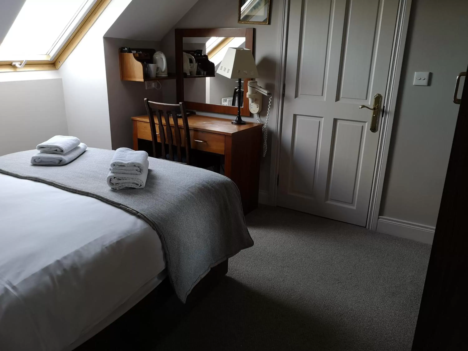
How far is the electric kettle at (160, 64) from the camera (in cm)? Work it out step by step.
Endpoints: (158, 51), (161, 77)
True size ≈ 23.4 cm
Size in pixels = √((161 − 158)² + (77 − 51)²) = 26 px
Focal length ≈ 360 px
Distance = focal length × true size ÷ size in pixels = 360 × 23.4 ÷ 26 = 324.0 cm
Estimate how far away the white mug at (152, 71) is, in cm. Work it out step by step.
Endpoints: (152, 63), (152, 78)
True size ≈ 12.8 cm
Size in pixels = 78 − 63 = 15 px
Distance = focal length × true size ÷ size in pixels = 360 × 12.8 ÷ 15 = 307.2 cm
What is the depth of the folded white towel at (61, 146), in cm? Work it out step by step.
Endpoints: (36, 148), (80, 141)
True size ≈ 25.5 cm
Size in pixels = √((80 − 36)² + (148 − 141)²) = 45 px
Distance = focal length × true size ÷ size in pixels = 360 × 25.5 ÷ 45 = 204.0 cm
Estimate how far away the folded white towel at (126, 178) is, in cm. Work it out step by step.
Endpoints: (106, 182), (148, 172)
True size ≈ 20.2 cm
Size in pixels = √((148 − 106)² + (182 − 172)²) = 43 px
Distance = focal length × true size ÷ size in pixels = 360 × 20.2 ÷ 43 = 169.1 cm
